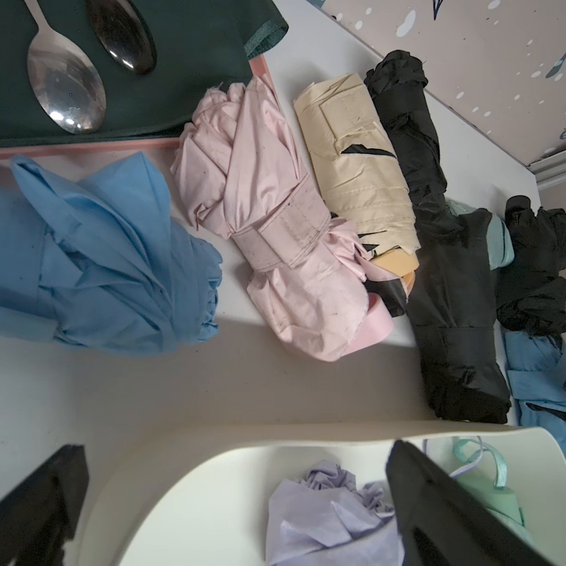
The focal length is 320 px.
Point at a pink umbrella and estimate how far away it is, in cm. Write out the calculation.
Position in the image: (276, 230)
Endpoints: (197, 106), (357, 350)
Apparent span = √((357 - 197)² + (350 - 106)²) = 292 px
True span ≈ 17.3 cm
Distance = focal length · true span / apparent span = 320 · 17.3 / 292 = 19.0 cm
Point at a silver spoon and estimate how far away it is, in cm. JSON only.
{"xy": [67, 83], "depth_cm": 18.1}
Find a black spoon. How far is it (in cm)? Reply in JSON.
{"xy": [122, 36], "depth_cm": 20.4}
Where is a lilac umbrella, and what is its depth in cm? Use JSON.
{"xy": [324, 520], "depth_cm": 16.9}
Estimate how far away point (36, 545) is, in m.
0.08
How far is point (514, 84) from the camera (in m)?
0.48
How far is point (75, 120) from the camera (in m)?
0.18
